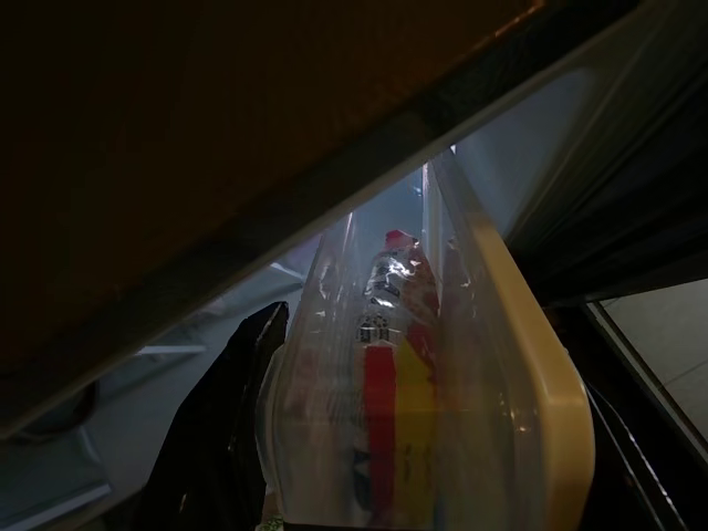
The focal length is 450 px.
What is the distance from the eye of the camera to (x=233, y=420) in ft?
0.238

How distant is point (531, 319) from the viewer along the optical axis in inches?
2.85

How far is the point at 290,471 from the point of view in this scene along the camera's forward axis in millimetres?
77

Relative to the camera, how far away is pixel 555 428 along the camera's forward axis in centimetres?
6.1

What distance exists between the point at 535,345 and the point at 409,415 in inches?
0.97

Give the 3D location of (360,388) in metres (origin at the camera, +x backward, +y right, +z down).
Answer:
(-0.080, 0.000, 0.022)

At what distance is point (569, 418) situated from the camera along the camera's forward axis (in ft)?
0.202

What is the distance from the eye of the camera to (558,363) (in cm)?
6.6

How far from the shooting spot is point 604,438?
0.065 meters

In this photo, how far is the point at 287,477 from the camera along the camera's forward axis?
0.254 feet

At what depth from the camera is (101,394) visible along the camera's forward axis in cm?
64.2

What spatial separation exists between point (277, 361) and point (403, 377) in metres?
0.024

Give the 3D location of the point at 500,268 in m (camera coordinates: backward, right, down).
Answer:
(-0.081, 0.026, 0.001)

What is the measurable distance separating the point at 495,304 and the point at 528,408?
0.019 m

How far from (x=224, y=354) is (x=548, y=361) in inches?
2.25

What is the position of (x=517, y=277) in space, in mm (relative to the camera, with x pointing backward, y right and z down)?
(-80, 29, 3)

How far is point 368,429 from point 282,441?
0.049 ft
